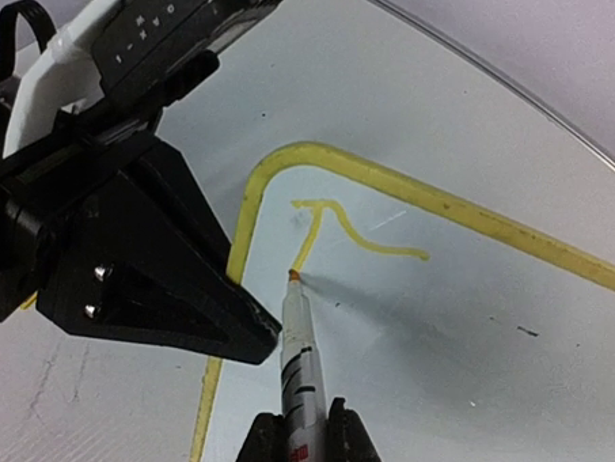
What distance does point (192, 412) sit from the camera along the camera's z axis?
0.281 m

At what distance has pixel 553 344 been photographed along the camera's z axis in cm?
12.9

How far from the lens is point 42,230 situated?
114mm

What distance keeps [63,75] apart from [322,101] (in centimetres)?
33.6

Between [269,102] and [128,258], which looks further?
[269,102]

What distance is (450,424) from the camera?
0.157 meters

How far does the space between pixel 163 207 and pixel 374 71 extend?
365mm

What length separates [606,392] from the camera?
0.424 feet

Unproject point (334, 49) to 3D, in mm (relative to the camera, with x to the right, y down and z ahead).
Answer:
(30, -194, 476)

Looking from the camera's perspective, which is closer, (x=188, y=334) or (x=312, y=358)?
(x=312, y=358)

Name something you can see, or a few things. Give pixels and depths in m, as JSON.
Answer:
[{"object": "marker", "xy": [302, 366], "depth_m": 0.109}, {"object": "board", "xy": [490, 332], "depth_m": 0.135}, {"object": "yellow stroke", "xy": [348, 226], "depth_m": 0.135}]

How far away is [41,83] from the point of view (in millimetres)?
114

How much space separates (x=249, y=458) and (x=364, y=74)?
1.442ft

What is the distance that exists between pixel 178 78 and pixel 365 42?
412mm

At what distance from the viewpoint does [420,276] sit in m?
0.135

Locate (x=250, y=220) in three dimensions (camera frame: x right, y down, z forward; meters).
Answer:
(-0.018, -0.003, 0.145)

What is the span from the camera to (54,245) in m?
0.127
